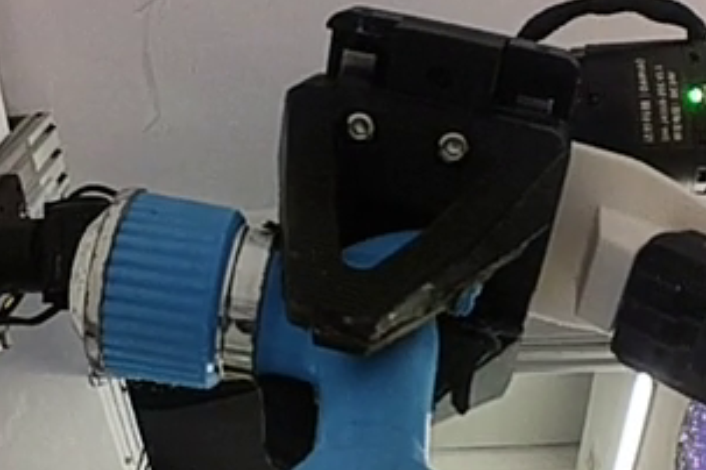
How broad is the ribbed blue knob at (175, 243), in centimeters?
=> 2.1 cm wide.
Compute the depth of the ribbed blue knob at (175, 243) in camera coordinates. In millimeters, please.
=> Depth: 138 mm.
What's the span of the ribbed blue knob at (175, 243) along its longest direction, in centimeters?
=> That's around 3.4 cm.
